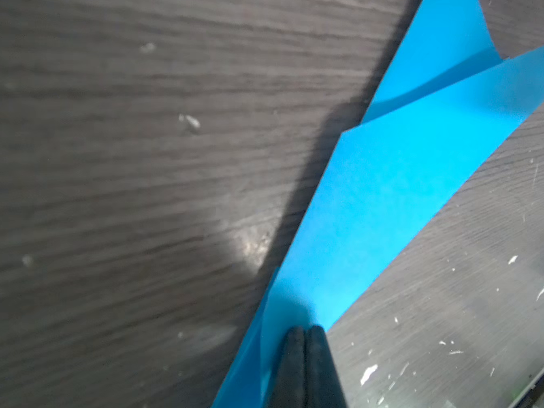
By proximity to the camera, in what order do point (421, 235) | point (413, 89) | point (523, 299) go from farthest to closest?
point (523, 299) → point (421, 235) → point (413, 89)

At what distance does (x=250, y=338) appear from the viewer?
0.09 meters

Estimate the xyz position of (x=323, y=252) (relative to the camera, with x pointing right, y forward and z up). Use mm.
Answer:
(17, 86, -14)

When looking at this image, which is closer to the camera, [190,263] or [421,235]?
[190,263]

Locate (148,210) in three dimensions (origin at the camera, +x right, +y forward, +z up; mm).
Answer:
(-28, 65, -1)

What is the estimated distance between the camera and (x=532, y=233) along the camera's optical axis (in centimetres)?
17.7

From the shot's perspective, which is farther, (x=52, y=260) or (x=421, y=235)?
(x=421, y=235)

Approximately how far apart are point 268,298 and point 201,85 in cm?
5.8

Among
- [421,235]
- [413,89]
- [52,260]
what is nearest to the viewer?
[52,260]

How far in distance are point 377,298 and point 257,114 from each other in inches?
3.55

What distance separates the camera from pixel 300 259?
0.276ft

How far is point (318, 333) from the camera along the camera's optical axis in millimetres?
88

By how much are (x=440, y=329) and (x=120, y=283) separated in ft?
0.55

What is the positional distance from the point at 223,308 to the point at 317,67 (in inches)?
2.71

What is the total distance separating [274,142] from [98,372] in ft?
0.22

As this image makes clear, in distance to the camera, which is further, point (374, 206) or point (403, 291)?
point (403, 291)

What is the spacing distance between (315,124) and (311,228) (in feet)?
0.10

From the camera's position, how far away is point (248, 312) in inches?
3.43

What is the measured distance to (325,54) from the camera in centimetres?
7.1

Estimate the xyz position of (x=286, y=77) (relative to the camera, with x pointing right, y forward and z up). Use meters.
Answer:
(0.004, 0.068, 0.030)

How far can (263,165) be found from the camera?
0.07 m

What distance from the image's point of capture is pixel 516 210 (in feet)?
0.50

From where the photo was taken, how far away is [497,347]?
21.1cm
